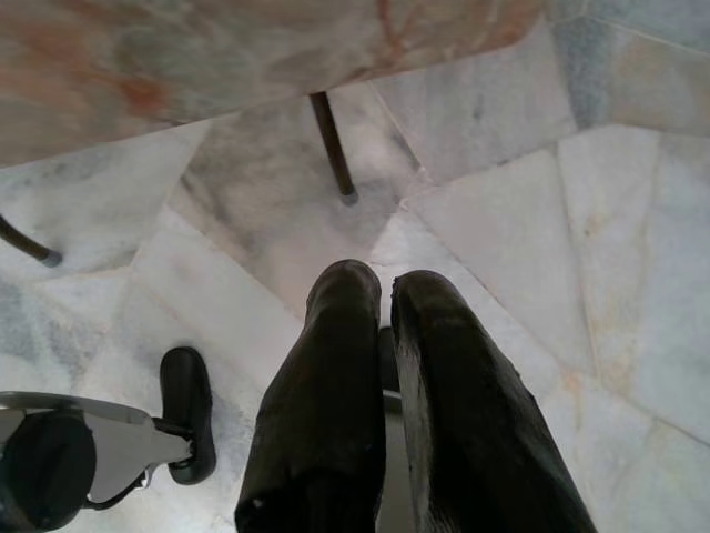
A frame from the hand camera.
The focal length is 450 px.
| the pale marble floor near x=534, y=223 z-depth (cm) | 65.4 |
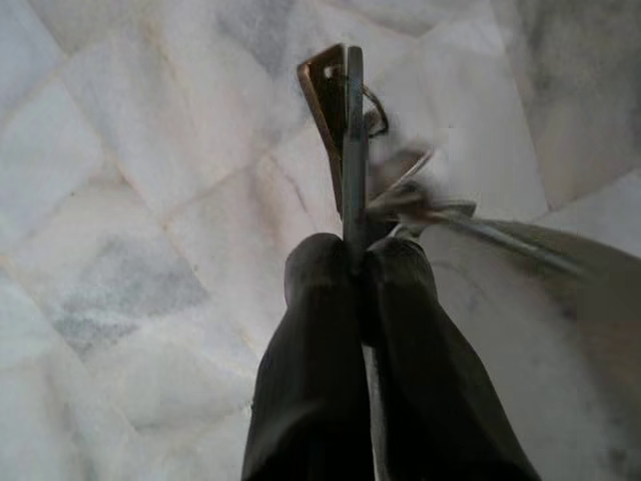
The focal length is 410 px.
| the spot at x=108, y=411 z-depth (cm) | 67.6 |
